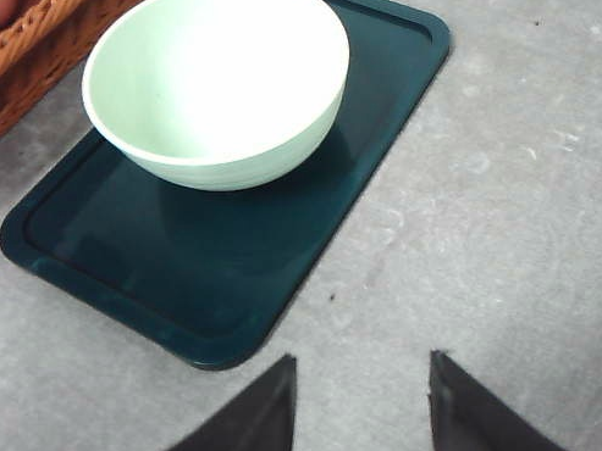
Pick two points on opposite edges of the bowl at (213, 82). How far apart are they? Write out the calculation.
Real size ~ 12.5 cm
Edges: (82, 82), (344, 82)
Size in pixels = 344 - 82 = 262 px
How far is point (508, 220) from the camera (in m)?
0.299
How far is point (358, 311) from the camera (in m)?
0.275
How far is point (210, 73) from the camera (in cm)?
32.4
